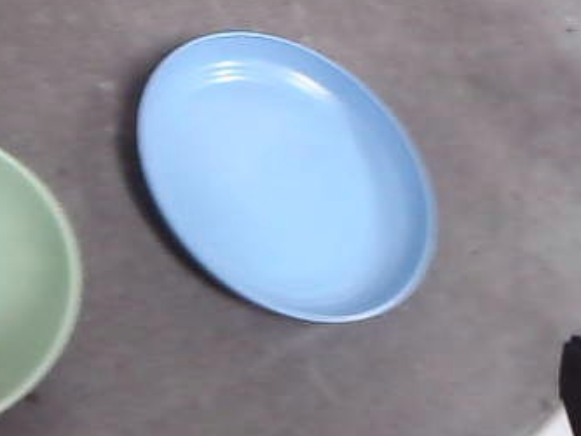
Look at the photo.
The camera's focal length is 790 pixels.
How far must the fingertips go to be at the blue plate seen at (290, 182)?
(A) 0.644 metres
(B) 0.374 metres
B
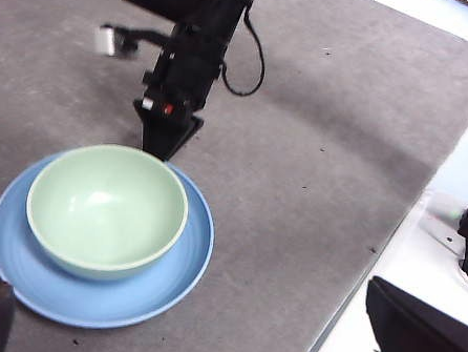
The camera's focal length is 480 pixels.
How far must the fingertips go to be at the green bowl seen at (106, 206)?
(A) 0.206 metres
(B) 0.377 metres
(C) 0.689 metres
B
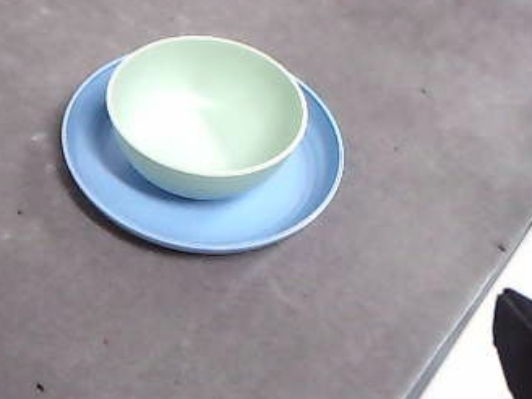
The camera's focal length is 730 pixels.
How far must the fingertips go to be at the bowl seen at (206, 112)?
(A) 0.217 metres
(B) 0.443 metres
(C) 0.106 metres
B
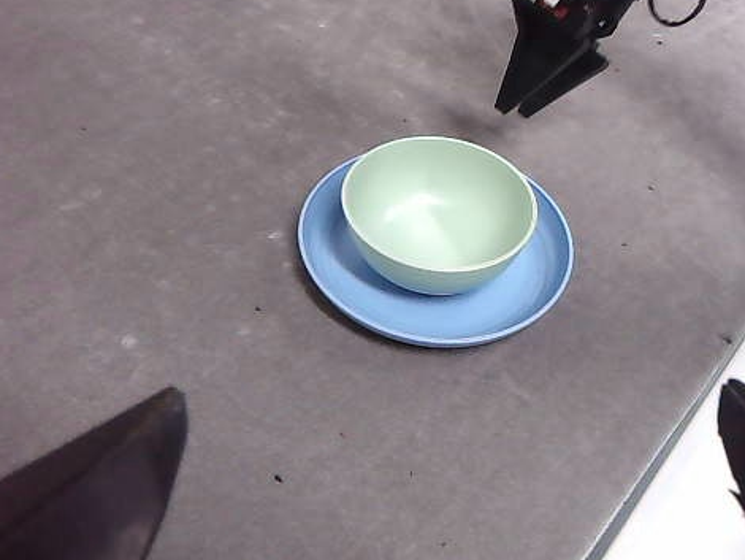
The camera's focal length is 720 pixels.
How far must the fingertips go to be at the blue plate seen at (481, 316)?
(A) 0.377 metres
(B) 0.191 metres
A
